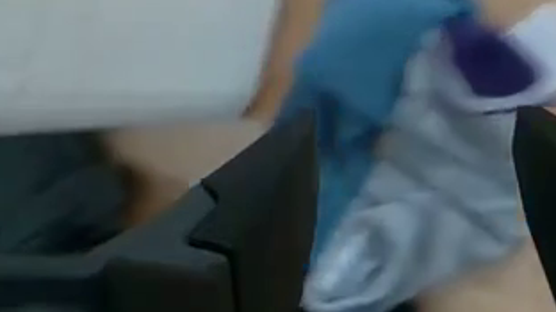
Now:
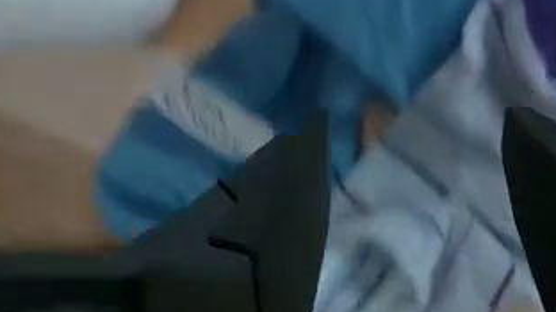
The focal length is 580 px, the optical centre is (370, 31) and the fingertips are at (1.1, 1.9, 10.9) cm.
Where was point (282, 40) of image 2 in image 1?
[311, 98]
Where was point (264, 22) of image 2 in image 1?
[300, 89]
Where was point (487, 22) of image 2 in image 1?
[428, 64]
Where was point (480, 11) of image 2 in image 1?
[421, 58]
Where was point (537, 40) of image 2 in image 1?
[463, 71]
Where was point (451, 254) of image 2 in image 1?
[432, 228]
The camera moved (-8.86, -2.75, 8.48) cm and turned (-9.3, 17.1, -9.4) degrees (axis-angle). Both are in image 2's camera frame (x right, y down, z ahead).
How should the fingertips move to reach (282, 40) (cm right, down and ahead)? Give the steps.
Match in image 1: (311, 98)
Lens distortion: small
With the camera's turn undone = (311, 98) rotated by (9.3, -17.1, 9.4) degrees = (123, -22)
Disparity in x = 123 - 282 = -159 px
Pixels from centre = 123 - 370 = -247 px
Depth = (focal length × move right - pixels from centre × move ahead) / disparity = (580 × (-8.86) - (-247) × 8.48) / (-159) = (-5138.8 - (-2094.56)) / (-159) = -3044.24 / (-159) = 19.1 cm
Right of the camera = (x - centre x) × depth / focal length = (282 - 370) × 19.1 / 580 = -2.9 cm
Down from the camera = (y - centre y) × depth / focal length = (40 - 31) × 19.1 / 580 = 0.3 cm
From the fingertips = (right, down, depth) - fingertips = (-2.9, 0.3, 19.1) - (1.1, 1.9, 10.9) = (-4.0, -1.6, 8.2) cm
Is that point where the fingertips would close? no
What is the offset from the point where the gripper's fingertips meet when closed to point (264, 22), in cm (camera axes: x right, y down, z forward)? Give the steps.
Match in image 1: (300, 89)
Lens distortion: small
With the camera's turn undone = (300, 89) rotated by (9.3, -17.1, 9.4) degrees = (111, -33)
Disparity in x = 111 - 264 = -153 px
Pixels from centre = 111 - 370 = -259 px
Depth = (focal length × move right - pixels from centre × move ahead) / disparity = (580 × (-8.86) - (-259) × 8.48) / (-153) = (-5138.8 - (-2196.32)) / (-153) = -2942.48 / (-153) = 19.2 cm
Right of the camera = (x - centre x) × depth / focal length = (264 - 370) × 19.2 / 580 = -3.5 cm
Down from the camera = (y - centre y) × depth / focal length = (22 - 31) × 19.2 / 580 = -0.3 cm
From the fingertips = (right, down, depth) - fingertips = (-3.5, -0.3, 19.2) - (1.1, 1.9, 10.9) = (-4.6, -2.2, 8.3) cm
Is that point where the fingertips would close? no
